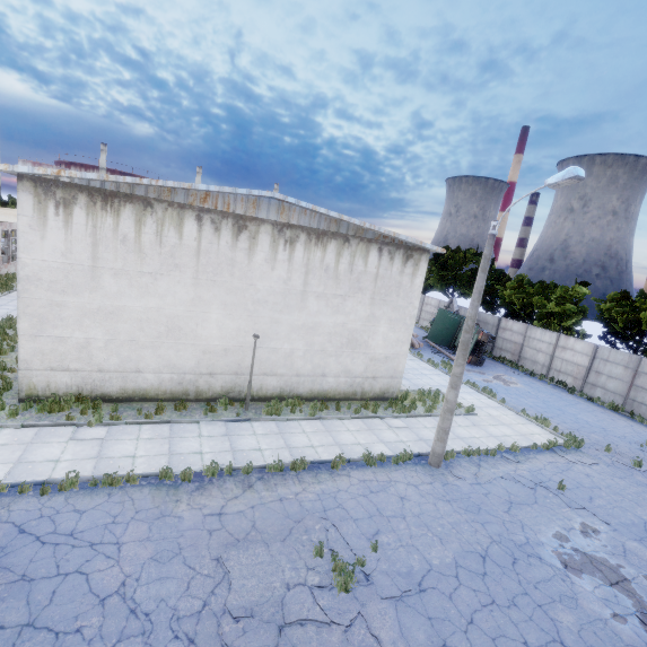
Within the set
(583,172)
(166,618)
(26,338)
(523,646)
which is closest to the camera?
(166,618)

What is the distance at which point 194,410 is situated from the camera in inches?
577

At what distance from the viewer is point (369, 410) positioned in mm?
17566

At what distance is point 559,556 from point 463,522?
2.54 metres

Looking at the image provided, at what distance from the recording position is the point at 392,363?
18601 mm

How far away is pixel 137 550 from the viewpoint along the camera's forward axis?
8.04 m

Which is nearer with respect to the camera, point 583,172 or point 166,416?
point 583,172

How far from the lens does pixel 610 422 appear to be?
21596 millimetres

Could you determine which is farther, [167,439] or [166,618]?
[167,439]

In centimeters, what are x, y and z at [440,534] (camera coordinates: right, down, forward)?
(328, 591, 1018)

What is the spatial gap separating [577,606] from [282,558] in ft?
23.1

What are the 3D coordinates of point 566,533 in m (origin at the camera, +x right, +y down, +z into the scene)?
(7.39, 6.40, 11.16)

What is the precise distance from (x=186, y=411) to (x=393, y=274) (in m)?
11.0

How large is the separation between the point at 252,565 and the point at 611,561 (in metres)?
10.0

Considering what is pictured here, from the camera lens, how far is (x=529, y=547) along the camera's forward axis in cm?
1031

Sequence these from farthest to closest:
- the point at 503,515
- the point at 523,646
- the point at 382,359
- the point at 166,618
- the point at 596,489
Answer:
1. the point at 382,359
2. the point at 596,489
3. the point at 503,515
4. the point at 523,646
5. the point at 166,618

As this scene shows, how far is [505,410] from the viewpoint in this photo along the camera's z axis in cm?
2068

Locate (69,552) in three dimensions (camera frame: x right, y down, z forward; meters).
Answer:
(-5.48, 4.94, 7.70)

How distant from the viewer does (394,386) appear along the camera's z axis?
19.0 meters

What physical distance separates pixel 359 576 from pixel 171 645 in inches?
160

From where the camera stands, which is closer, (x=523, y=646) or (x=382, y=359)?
(x=523, y=646)

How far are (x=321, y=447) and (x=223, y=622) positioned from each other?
699 centimetres

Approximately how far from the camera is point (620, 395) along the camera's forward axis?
24586 millimetres
